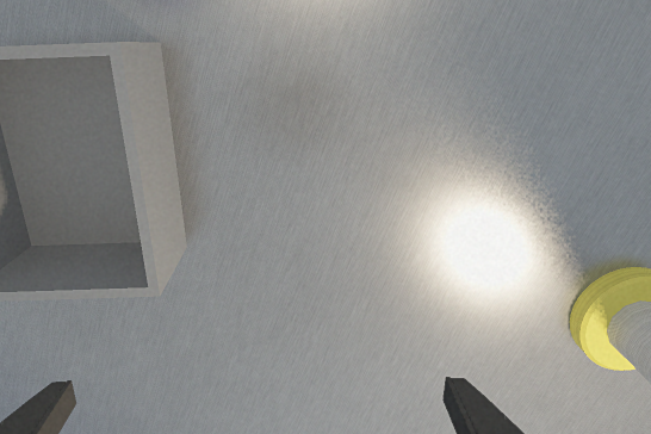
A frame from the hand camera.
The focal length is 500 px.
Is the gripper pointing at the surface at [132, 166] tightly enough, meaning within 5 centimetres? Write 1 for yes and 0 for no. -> 0
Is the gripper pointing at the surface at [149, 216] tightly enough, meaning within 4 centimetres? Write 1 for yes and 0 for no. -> 0
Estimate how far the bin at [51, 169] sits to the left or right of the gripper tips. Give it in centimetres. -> Left 17.3 centimetres
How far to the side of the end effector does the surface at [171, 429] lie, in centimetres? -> Left 10.9 centimetres
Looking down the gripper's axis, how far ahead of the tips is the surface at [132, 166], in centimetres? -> 18.0 centimetres
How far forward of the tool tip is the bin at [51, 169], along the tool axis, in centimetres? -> 26.1 centimetres
